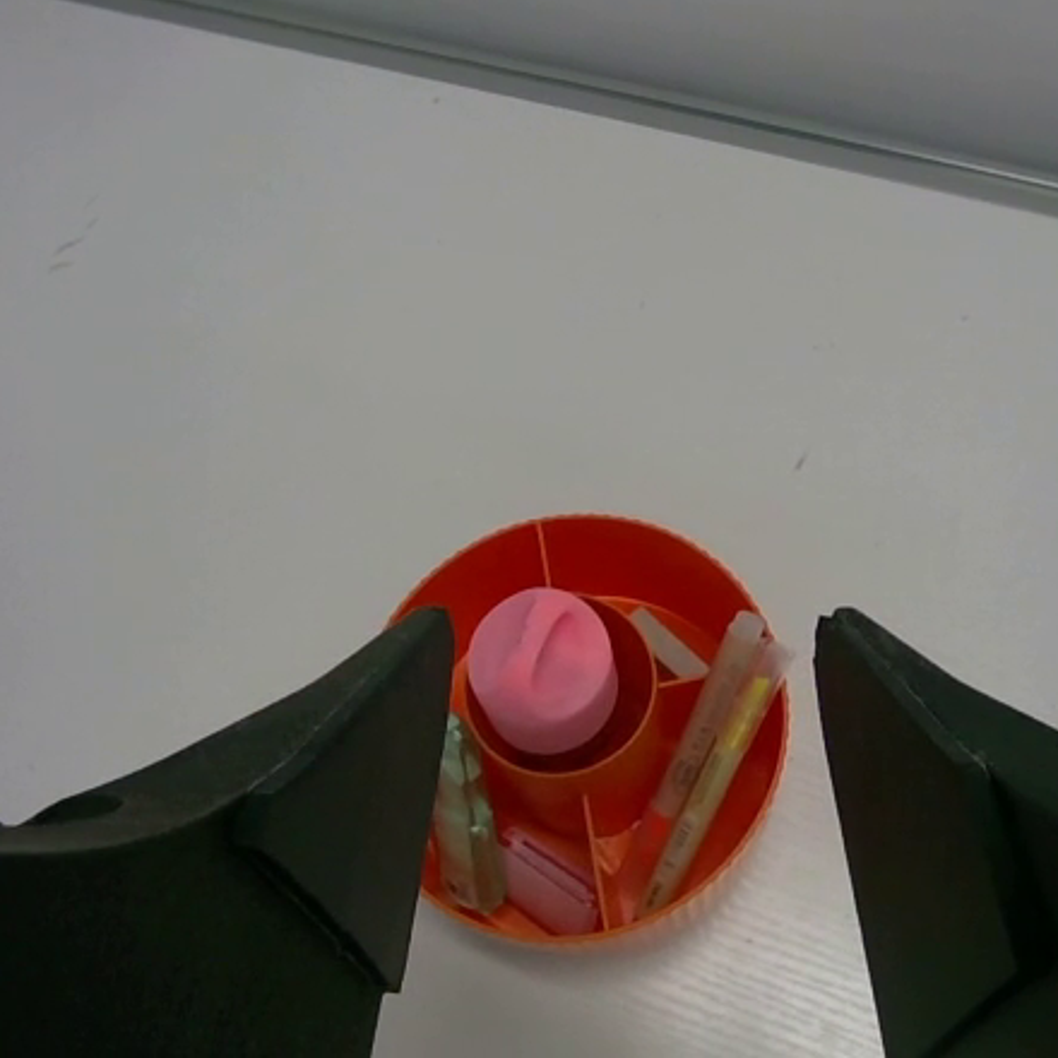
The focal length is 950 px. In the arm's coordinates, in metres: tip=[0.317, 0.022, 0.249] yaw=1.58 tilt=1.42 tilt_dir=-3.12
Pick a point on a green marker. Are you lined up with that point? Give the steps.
Green marker: pixel (465, 818)
Spot straight below the gripper: (678, 881)
Error right in the picture: about -0.071 m
Error up in the picture: about 0.018 m
Picture right, in the arm's axes = (cos(yaw), sin(yaw)) = (cos(1.58), sin(1.58)) = (-0.009, 1.000)
Picture up, in the arm's axes = (-sin(yaw), cos(yaw)) = (-1.000, -0.009)
Move = error right * picture right + error up * picture up = -0.071 * (-0.009, 1.000) + 0.018 * (-1.000, -0.009) = (-0.017, -0.071) m
Goal = tip + move = (0.317, 0.022) + (-0.017, -0.071) = (0.300, -0.049) m
Length of the move = sqrt((-0.017)^2 + (-0.071)^2) = 0.073 m
Lined up (within 0.02 m)? 0.073 >= 0.02, so no
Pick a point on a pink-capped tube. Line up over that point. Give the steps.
Pink-capped tube: pixel (542, 669)
Spot straight below the gripper: (678, 881)
Error right in the picture: about -0.034 m
Error up in the picture: about 0.039 m
Picture right, in the arm's axes = (cos(yaw), sin(yaw)) = (cos(1.58), sin(1.58)) = (-0.009, 1.000)
Picture up, in the arm's axes = (-sin(yaw), cos(yaw)) = (-1.000, -0.009)
Move = error right * picture right + error up * picture up = -0.034 * (-0.009, 1.000) + 0.039 * (-1.000, -0.009) = (-0.039, -0.034) m
Goal = tip + move = (0.317, 0.022) + (-0.039, -0.034) = (0.278, -0.012) m
Length of the move = sqrt((-0.039)^2 + (-0.034)^2) = 0.052 m
Lined up to begin with (within 0.02 m)? 0.052 >= 0.02, so no
